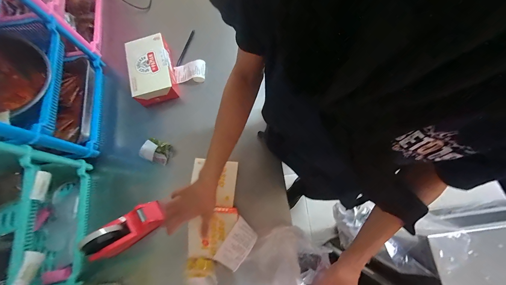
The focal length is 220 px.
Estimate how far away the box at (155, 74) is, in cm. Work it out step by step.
Opposite edges: (141, 38), (158, 103)
Physical span ~ 19.1 cm
Span in pixels = sqrt((158 - 141)**2 + (103 - 38)**2) = 67 px
Depth = focal length * physical span / span in pixels = 220 * 19.1 / 67 = 62.7 cm
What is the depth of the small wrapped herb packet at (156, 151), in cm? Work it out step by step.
Opposite edges: (141, 146), (172, 156)
Physical span ~ 8.5 cm
Span in pixels = sqrt((172 - 141)**2 + (156 - 146)**2) = 33 px
Depth = focal length * physical span / span in pixels = 220 * 8.5 / 33 = 56.7 cm
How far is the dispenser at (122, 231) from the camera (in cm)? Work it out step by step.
Opposite edges: (85, 254), (162, 209)
Physical span ~ 20.4 cm
Span in pixels = sqrt((162 - 85)**2 + (254 - 209)**2) = 89 px
Depth = focal length * physical span / span in pixels = 220 * 20.4 / 89 = 50.4 cm
